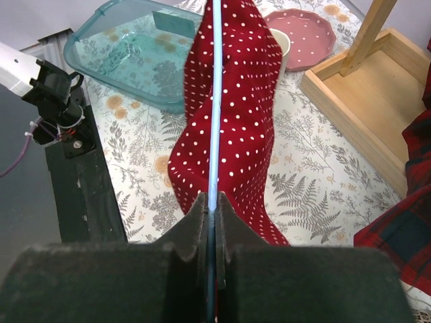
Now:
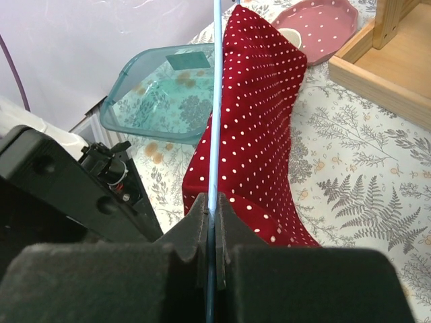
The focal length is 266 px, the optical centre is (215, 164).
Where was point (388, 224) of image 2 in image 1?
[315, 219]
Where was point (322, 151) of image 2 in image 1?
[279, 148]
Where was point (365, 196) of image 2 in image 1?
[303, 193]
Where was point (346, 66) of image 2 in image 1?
[317, 82]
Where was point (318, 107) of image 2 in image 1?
[284, 109]
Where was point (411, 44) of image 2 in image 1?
[366, 81]
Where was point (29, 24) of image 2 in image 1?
out of view
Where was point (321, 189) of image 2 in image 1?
[271, 180]
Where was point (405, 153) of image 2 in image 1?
[340, 167]
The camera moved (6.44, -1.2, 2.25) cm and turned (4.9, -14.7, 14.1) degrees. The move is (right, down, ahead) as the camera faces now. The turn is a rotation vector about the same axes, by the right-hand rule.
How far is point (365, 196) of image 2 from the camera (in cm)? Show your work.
Same point in image 1: (303, 193)
Lens distortion: small
Without the rotation = (303, 193) rotated by (-4.9, 14.7, -14.1) degrees = (397, 187)
Disparity in x = 397 - 365 = 32 px
Pixels from centre = 397 - 215 = 182 px
Depth = (focal length × move right - pixels from centre × move ahead) / disparity = (266 × 6.44 - 182 × 2.25) / 32 = (1713.04 - 409.5) / 32 = 1303.54 / 32 = 40.7 cm
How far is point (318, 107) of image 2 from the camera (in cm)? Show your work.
Same point in image 1: (284, 109)
Lens distortion: small
Without the rotation = (284, 109) rotated by (-4.9, 14.7, -14.1) degrees = (346, 103)
Disparity in x = 346 - 318 = 28 px
Pixels from centre = 346 - 215 = 131 px
Depth = (focal length × move right - pixels from centre × move ahead) / disparity = (266 × 6.44 - 131 × 2.25) / 28 = (1713.04 - 294.75) / 28 = 1418.29 / 28 = 50.7 cm
